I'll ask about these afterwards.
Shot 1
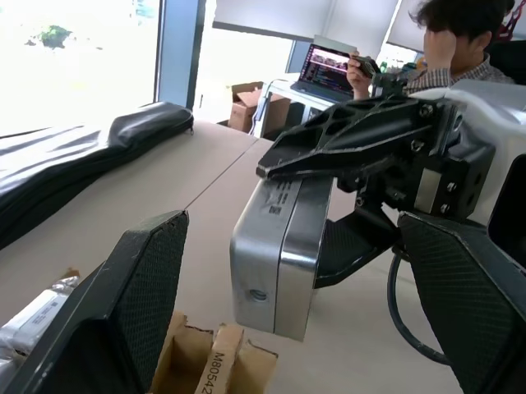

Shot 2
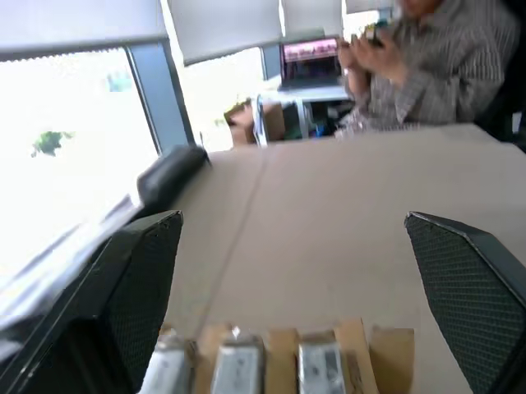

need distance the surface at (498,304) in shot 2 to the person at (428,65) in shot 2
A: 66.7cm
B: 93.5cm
B: 93.5cm
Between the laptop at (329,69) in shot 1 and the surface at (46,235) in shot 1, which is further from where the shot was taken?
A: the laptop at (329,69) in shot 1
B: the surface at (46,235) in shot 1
A: the laptop at (329,69) in shot 1
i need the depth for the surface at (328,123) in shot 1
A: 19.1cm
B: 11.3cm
B: 11.3cm
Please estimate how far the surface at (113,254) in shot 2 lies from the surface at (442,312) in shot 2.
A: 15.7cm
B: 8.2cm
B: 8.2cm
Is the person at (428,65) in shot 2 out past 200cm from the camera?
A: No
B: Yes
A: No
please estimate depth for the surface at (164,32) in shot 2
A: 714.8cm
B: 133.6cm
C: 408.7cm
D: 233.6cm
B: 133.6cm
